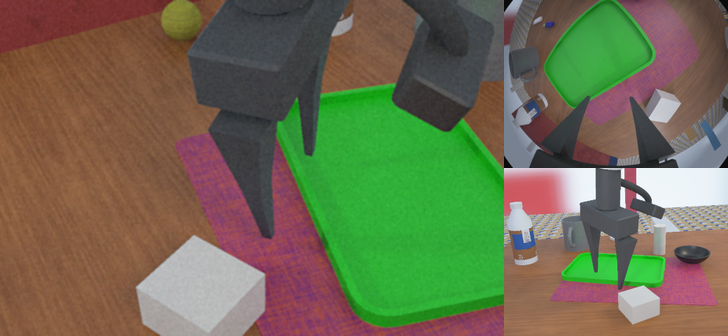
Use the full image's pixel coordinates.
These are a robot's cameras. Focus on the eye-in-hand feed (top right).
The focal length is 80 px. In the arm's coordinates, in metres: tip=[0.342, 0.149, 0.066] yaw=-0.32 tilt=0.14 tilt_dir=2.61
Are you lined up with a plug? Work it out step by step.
Plug: pixel (549, 24)
Where the gripper would land: (611, 93)
Offset right in the picture ≈ -0.154 m
Offset up in the picture ≈ 0.169 m
Picture right, in the arm's axes = (cos(yaw), sin(yaw)) = (cos(-0.32), sin(-0.32)) = (0.949, -0.315)
Picture up, in the arm's axes = (-sin(yaw), cos(yaw)) = (0.315, 0.949)
Move = offset right × picture right + offset up × picture up = -0.154 × (0.949, -0.315) + 0.169 × (0.315, 0.949) = (-0.093, 0.209) m
New position = tip + move = (0.342, 0.149) + (-0.093, 0.209) = (0.249, 0.358) m
Length of the move = √((-0.093)² + 0.209²) = 0.229 m
Lined up (within 0.02 m)? 0.229 ≥ 0.02, so no
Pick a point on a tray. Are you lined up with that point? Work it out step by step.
Tray: pixel (597, 53)
Where the gripper would land: (611, 93)
Offset right in the picture ≈ -0.024 m
Offset up in the picture ≈ 0.082 m
Picture right, in the arm's axes = (cos(yaw), sin(yaw)) = (cos(-0.32), sin(-0.32)) = (0.949, -0.315)
Picture up, in the arm's axes = (-sin(yaw), cos(yaw)) = (0.315, 0.949)
Move = offset right × picture right + offset up × picture up = -0.024 × (0.949, -0.315) + 0.082 × (0.315, 0.949) = (0.003, 0.085) m
New position = tip + move = (0.342, 0.149) + (0.003, 0.085) = (0.345, 0.234) m
Length of the move = √(0.003² + 0.085²) = 0.085 m
Lined up (within 0.02 m)? 0.085 ≥ 0.02, so no
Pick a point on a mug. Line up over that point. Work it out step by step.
Mug: pixel (528, 64)
Where the gripper would land: (611, 93)
Offset right in the picture ≈ -0.229 m
Offset up in the picture ≈ 0.081 m
Picture right, in the arm's axes = (cos(yaw), sin(yaw)) = (cos(-0.32), sin(-0.32)) = (0.949, -0.315)
Picture up, in the arm's axes = (-sin(yaw), cos(yaw)) = (0.315, 0.949)
Move = offset right × picture right + offset up × picture up = -0.229 × (0.949, -0.315) + 0.081 × (0.315, 0.949) = (-0.192, 0.149) m
New position = tip + move = (0.342, 0.149) + (-0.192, 0.149) = (0.150, 0.298) m
Length of the move = √((-0.192)² + 0.149²) = 0.243 m
Lined up before the move (within 0.02 m)? 0.243 ≥ 0.02, so no
